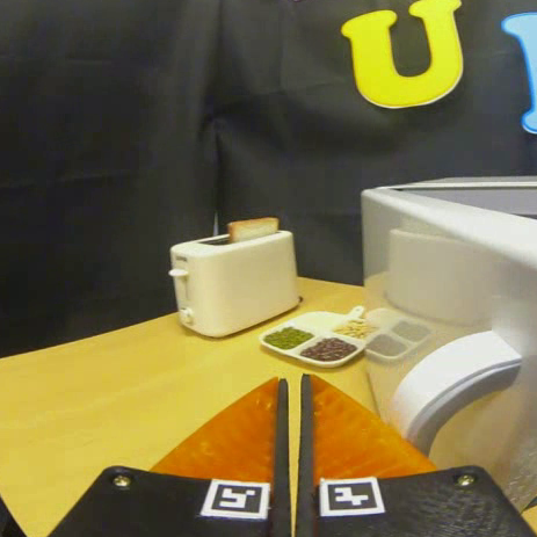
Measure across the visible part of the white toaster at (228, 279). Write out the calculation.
Physical span ≈ 21.2 cm
Edges: (175, 291), (296, 265)
Span in pixels = √((296 - 175)² + (291 - 265)²) = 124 px
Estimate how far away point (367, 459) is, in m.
0.086
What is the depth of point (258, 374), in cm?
44.6
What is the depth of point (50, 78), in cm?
75.2
